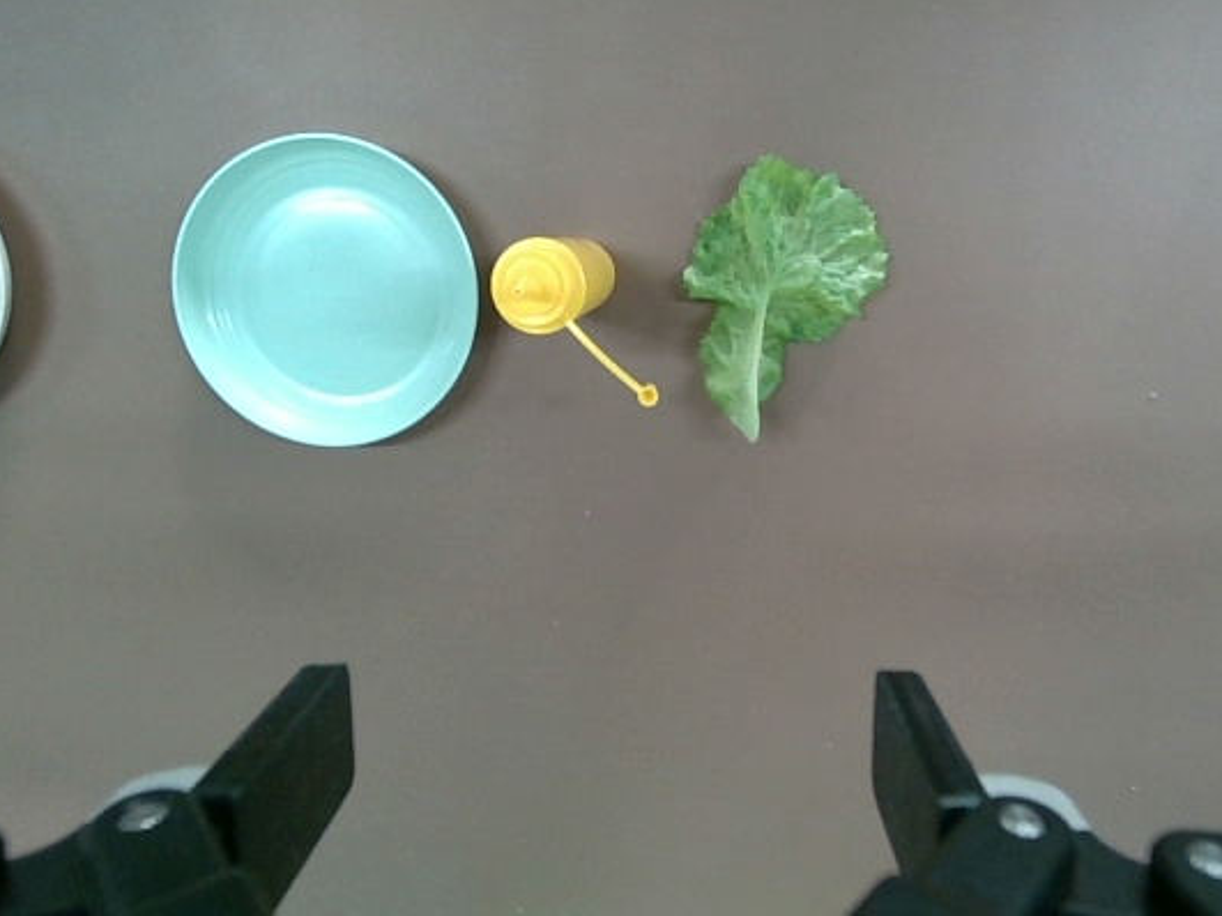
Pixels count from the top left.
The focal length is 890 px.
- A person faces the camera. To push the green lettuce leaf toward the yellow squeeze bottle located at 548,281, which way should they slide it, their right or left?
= right
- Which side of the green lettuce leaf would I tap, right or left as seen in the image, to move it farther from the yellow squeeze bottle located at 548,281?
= left
